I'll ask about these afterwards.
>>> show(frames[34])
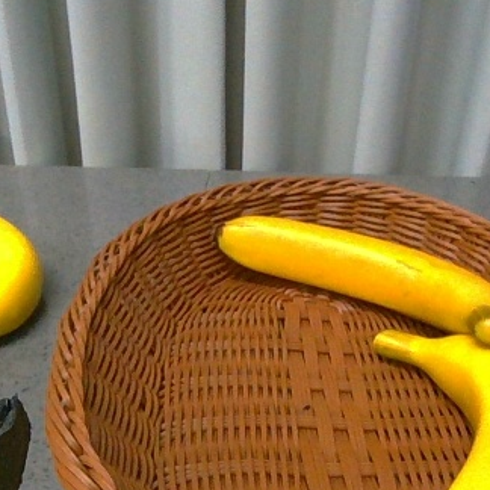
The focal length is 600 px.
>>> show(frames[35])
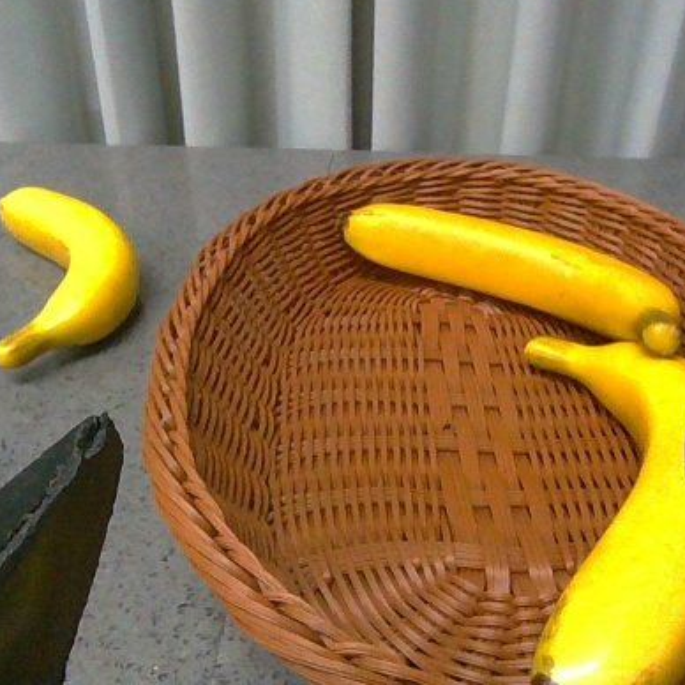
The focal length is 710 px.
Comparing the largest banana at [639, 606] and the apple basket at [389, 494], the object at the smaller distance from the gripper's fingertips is the largest banana.
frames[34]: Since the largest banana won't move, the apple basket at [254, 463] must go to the right in the image to meet it.
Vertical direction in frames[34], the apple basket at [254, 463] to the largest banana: up.
